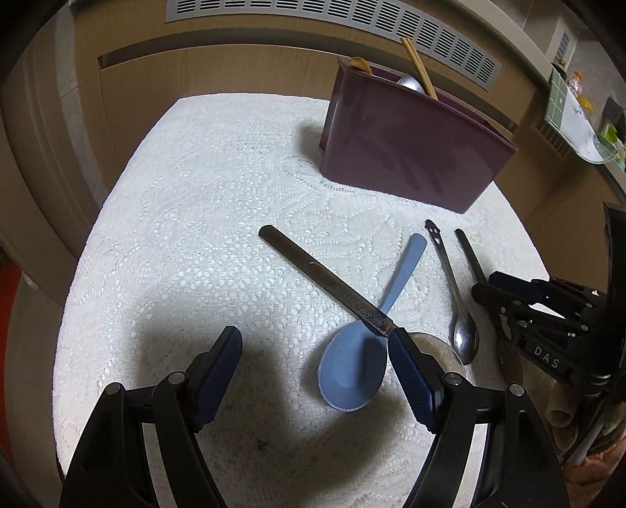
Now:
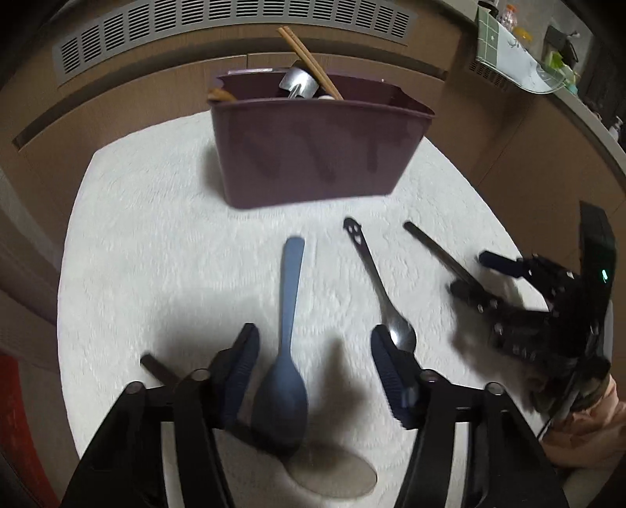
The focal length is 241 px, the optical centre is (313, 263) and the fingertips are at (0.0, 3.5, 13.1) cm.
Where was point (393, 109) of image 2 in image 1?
[489, 132]
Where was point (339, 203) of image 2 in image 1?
[422, 206]
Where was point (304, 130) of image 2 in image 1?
[415, 126]
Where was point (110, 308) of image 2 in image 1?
[168, 229]
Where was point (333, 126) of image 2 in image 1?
[441, 130]
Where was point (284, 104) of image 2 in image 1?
[409, 94]
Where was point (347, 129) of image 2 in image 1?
[450, 137]
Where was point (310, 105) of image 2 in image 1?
[431, 104]
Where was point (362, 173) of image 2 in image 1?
[445, 186]
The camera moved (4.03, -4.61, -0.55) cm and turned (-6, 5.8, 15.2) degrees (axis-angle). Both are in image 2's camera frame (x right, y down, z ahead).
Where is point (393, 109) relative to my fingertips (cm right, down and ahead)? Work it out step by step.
Match in image 1: (489, 132)
Lens distortion: too large to triangulate
Depth by eye ≈ 14.6 cm
Right of the camera ≈ 5.9 cm
Down from the camera ≈ -11.6 cm
From the fingertips = (right, down, depth) - fingertips = (5.9, -11.6, 14.6) - (0.0, 3.5, 13.1) = (5.9, -15.1, 1.5) cm
Between the fingers? no
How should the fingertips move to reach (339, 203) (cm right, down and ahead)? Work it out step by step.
Match in image 1: (422, 206)
Lens distortion: too large to triangulate
Depth by eye ≈ 22.7 cm
Right of the camera ≈ 2.5 cm
Down from the camera ≈ -5.9 cm
From the fingertips = (right, down, depth) - fingertips = (2.5, -5.9, 22.7) - (0.0, 3.5, 13.1) = (2.5, -9.4, 9.6) cm
Between the fingers? no
